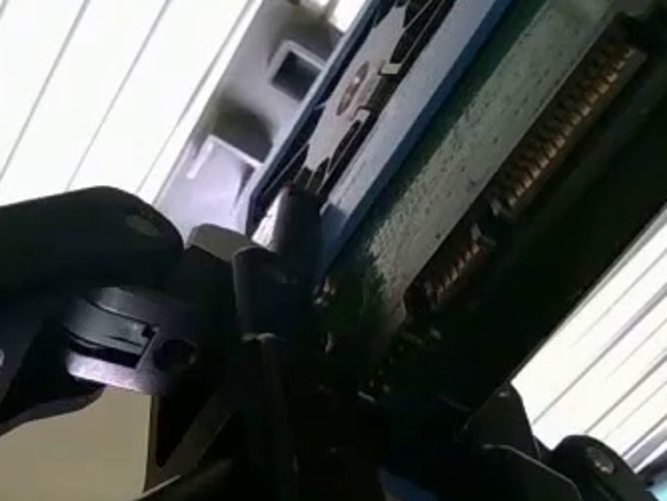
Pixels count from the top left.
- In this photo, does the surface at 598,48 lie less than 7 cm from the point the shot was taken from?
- no
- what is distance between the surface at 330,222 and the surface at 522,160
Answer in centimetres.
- Taking depth into account, the surface at 330,222 and the surface at 522,160 are 5 cm apart.
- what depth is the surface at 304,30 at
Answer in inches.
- The surface at 304,30 is at a depth of 18 in.
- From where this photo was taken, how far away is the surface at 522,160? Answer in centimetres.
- The camera is separated from the surface at 522,160 by 10 cm.
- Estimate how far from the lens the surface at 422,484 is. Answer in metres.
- Measured from the camera, the surface at 422,484 is 0.12 m away.
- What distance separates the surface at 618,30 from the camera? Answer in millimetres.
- The camera sees the surface at 618,30 at a depth of 95 mm.
